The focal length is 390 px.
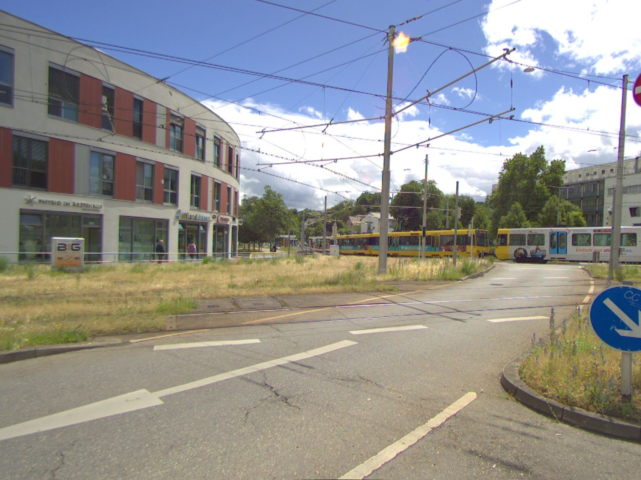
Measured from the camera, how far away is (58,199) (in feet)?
75.9

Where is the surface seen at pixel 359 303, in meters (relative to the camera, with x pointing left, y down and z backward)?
(-0.93, 1.44, -9.23)

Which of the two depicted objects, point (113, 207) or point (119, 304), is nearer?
point (119, 304)

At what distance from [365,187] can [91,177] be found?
82.9ft

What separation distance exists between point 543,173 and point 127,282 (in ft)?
259

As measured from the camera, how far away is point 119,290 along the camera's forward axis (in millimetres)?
10645

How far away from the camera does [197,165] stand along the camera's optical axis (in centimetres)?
3372

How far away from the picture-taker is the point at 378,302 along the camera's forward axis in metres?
9.55

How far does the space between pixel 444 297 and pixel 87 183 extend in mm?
22876

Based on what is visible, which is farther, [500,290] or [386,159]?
[386,159]

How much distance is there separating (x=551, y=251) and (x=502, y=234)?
4763 mm

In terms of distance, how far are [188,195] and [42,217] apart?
1130 cm

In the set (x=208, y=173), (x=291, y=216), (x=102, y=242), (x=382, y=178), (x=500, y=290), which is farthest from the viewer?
(x=291, y=216)

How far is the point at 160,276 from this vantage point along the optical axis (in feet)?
48.4

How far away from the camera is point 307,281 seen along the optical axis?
43.8 feet

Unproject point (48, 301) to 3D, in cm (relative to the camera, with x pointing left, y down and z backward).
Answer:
(581, 127, -881)

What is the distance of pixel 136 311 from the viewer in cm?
830

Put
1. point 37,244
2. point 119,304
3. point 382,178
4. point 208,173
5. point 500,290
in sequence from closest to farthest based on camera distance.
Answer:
point 119,304, point 500,290, point 382,178, point 37,244, point 208,173

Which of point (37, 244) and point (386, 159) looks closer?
point (386, 159)

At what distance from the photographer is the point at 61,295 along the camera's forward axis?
9.75 metres

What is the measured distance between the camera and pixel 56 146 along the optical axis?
75.6 feet

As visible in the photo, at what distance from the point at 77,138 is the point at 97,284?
50.5 feet

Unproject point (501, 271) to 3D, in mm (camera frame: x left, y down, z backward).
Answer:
(-8923, 1501, -18873)
